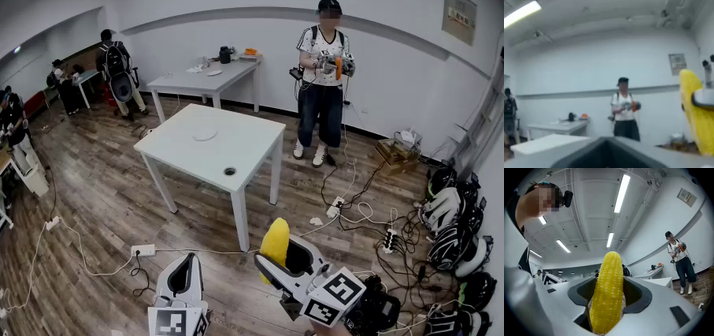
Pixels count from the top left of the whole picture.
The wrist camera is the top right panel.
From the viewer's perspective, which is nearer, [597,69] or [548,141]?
[548,141]

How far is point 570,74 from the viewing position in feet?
8.761

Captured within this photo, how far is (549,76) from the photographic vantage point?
2.775 metres

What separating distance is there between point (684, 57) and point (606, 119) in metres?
2.477

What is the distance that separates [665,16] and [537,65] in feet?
12.041

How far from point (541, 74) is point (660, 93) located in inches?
129.46

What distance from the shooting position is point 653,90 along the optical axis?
7.680 ft

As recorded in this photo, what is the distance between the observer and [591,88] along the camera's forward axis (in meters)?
2.525

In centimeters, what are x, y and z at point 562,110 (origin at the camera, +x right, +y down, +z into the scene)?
(-123.0, 69.4, 263.0)

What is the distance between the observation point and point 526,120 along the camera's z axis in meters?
2.768

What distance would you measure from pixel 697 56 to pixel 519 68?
18.084 feet

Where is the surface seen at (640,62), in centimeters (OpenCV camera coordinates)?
(75.4, -52.0, 244.8)

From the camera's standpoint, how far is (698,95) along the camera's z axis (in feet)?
0.444

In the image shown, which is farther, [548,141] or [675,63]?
[675,63]

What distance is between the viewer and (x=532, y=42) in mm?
2872

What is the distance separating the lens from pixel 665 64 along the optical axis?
235.6 cm

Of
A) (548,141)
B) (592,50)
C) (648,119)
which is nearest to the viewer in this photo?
(548,141)

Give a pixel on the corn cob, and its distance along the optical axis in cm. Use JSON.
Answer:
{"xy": [702, 119], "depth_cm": 12.5}
